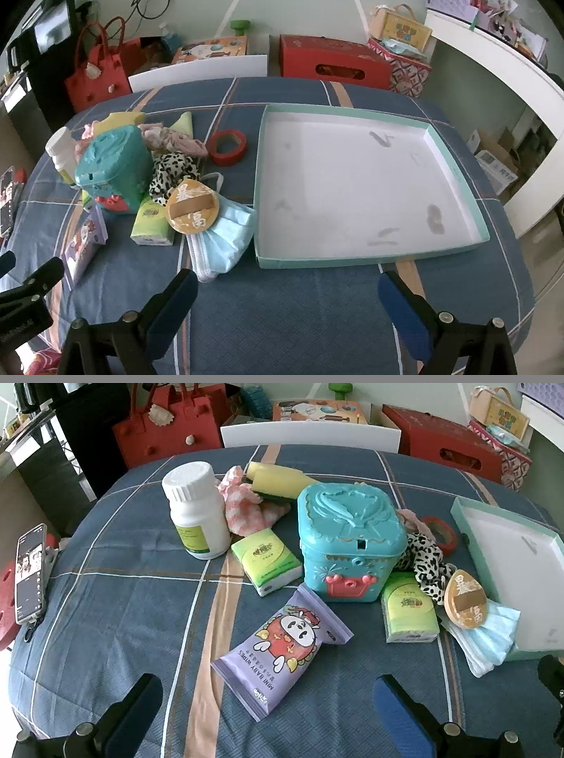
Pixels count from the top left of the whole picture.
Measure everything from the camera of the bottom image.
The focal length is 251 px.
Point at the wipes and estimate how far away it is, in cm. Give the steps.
Location: (280, 651)
Edges: (234, 694), (329, 610)
Size in pixels = √((329 - 234)² + (694 - 610)²) = 127 px
Physical size ≈ 10.1 cm
Distance from the camera = focal length × physical size / size in pixels = 251 × 10.1 / 127 = 20.0 cm
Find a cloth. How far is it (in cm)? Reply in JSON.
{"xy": [247, 505], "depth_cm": 24.7}
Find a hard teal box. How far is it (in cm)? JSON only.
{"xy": [348, 537], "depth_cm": 15.6}
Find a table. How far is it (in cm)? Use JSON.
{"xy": [104, 610], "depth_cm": 24.8}
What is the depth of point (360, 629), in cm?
20.6
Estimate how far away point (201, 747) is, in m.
0.167
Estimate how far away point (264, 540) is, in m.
0.245
